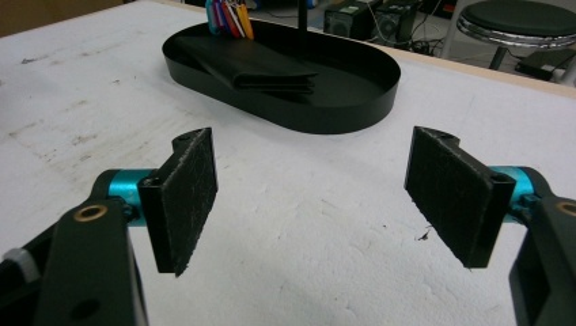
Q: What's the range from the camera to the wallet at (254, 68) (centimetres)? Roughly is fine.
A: 28 cm
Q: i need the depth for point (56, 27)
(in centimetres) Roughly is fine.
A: 52 cm
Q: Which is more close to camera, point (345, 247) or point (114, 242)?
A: point (114, 242)
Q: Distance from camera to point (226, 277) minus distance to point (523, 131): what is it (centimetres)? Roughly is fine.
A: -10 cm
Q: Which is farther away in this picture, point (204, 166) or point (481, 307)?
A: point (481, 307)
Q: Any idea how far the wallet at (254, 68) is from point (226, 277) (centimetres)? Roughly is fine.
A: 19 cm
